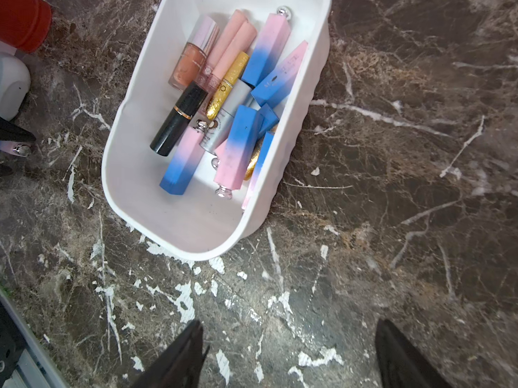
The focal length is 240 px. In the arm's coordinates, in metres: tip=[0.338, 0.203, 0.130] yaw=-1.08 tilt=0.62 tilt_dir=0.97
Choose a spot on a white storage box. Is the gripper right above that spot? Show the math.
White storage box: pixel (127, 170)
Where the gripper would land: (332, 249)
Error right in the picture ≈ -0.196 m
Error up in the picture ≈ 0.068 m
Picture right, in the arm's axes = (cos(yaw), sin(yaw)) = (cos(-1.08), sin(-1.08)) = (0.471, -0.882)
Picture up, in the arm's axes = (-sin(yaw), cos(yaw)) = (0.882, 0.471)
Move = error right * picture right + error up * picture up = -0.196 * (0.471, -0.882) + 0.068 * (0.882, 0.471) = (-0.032, 0.205) m
Target = tip + move = (0.338, 0.203) + (-0.032, 0.205) = (0.306, 0.408) m
Distance to move = sqrt((-0.032)^2 + 0.205^2) = 0.207 m
Lined up (within 0.02 m)? 0.207 >= 0.02, so no
